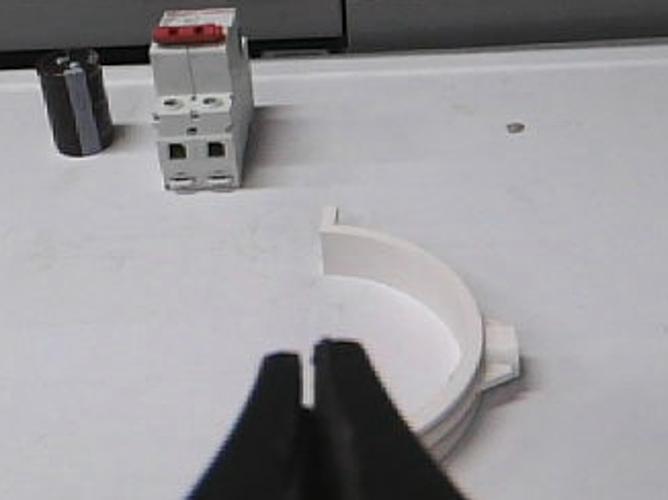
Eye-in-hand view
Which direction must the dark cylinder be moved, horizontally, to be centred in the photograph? right
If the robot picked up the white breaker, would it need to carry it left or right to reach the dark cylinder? left
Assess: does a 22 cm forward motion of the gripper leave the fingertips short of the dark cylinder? yes
